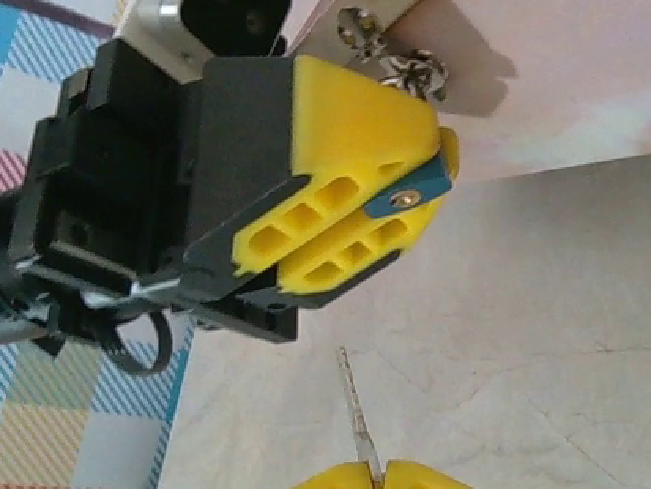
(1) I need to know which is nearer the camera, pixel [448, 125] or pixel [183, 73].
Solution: Pixel [448, 125].
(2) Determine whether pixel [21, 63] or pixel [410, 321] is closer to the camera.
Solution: Pixel [410, 321].
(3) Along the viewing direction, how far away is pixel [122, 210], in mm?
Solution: 174 mm.
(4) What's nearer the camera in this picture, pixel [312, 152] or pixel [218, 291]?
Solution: Pixel [312, 152].
